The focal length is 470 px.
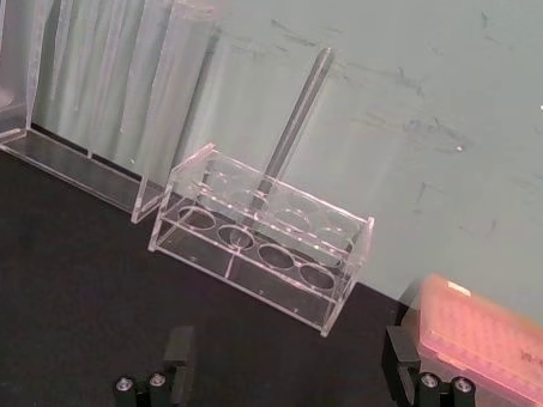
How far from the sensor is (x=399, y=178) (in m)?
0.394

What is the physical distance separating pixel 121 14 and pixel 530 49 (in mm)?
323

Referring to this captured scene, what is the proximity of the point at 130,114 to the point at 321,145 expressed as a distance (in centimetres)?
18.3

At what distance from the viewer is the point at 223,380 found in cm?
29.7

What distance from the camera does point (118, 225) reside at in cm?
38.3

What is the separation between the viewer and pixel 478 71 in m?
0.345

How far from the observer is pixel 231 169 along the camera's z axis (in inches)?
16.54

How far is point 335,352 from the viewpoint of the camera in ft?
1.158

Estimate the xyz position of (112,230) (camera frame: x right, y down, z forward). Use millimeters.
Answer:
(-127, 21, 376)

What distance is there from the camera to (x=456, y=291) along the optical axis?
14.92 inches

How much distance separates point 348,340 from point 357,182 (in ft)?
0.429

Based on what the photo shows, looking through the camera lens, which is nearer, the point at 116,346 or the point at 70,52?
the point at 116,346

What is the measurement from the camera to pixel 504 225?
1.258ft

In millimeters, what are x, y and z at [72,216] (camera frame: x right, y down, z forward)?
(-158, 10, 373)

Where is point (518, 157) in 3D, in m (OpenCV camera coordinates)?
(0.189, -0.035, 0.360)

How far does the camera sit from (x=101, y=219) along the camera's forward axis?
1.249ft

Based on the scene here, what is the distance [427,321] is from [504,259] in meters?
0.107

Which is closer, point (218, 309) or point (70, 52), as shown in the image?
point (218, 309)

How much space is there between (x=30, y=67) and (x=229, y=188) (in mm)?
201

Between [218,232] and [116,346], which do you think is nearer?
[116,346]

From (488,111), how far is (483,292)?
0.521ft
